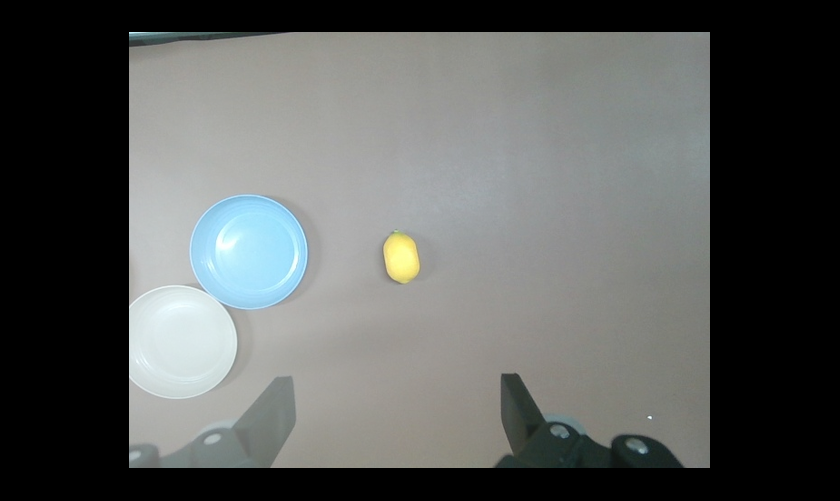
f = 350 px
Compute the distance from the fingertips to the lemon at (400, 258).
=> From the fingertips, the distance to the lemon at (400, 258) comes to 42.4 cm.
